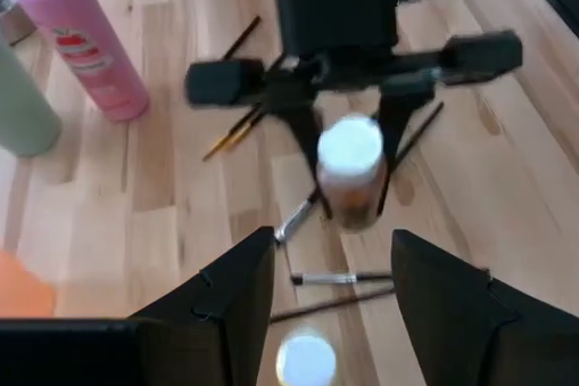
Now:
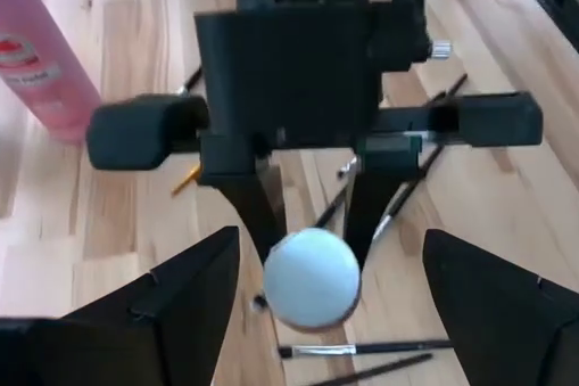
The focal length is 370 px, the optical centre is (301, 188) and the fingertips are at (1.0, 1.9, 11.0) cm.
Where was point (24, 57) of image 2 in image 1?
[87, 49]
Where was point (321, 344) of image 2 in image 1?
[327, 272]
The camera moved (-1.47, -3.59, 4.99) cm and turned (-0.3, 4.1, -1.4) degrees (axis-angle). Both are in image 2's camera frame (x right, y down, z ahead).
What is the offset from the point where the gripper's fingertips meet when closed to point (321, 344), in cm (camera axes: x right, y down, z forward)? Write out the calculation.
Same point in image 1: (327, 272)
Lens distortion: small
Without the rotation = (327, 272) rotated by (0.3, -4.1, 1.4) degrees = (298, 270)
Parallax in y = 270 - 344 = -74 px
Pixels from centre = 270 - 188 = 82 px
Depth = (focal length * move down - pixels from centre * move ahead) / parallax = (370 * (-3.59) - 82 * 4.99) / (-74) = (-1328.3 - 409.18) / (-74) = -1737.48 / (-74) = 23.5 cm
Right of the camera = (x - centre x) * depth / focal length = (321 - 301) * 23.5 / 370 = 1.3 cm
Down from the camera = (y - centre y) * depth / focal length = (344 - 188) * 23.5 / 370 = 9.9 cm
Offset = (right, down, depth) - fingertips = (1.3, 9.9, 23.5) - (1.0, 1.9, 11.0) = (0.3, 8.0, 12.5) cm
Between the fingers? no
